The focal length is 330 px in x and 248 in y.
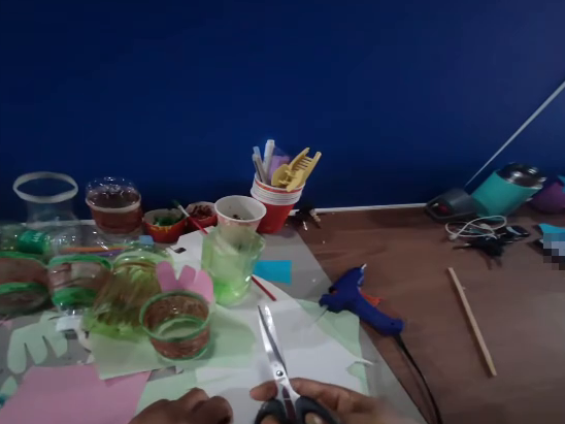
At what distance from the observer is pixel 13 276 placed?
0.33 metres

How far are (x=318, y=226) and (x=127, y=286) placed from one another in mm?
351

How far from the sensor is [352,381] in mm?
324

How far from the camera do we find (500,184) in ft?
2.22

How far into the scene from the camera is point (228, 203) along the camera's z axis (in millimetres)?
504

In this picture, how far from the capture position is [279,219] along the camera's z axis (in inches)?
21.19

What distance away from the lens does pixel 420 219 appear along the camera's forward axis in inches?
26.59

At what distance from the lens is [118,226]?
43.2cm

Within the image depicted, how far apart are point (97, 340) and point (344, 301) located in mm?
294

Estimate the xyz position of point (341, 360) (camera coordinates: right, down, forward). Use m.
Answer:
(0.067, 0.223, 0.346)

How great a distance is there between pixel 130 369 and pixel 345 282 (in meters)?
0.29

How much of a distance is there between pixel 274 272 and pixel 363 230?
0.735 ft

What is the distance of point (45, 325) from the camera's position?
325mm

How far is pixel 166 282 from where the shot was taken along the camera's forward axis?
0.29 m

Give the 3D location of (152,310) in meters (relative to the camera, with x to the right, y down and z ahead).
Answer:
(-0.128, 0.129, 0.300)

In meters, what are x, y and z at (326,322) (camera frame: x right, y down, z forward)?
(0.056, 0.186, 0.394)
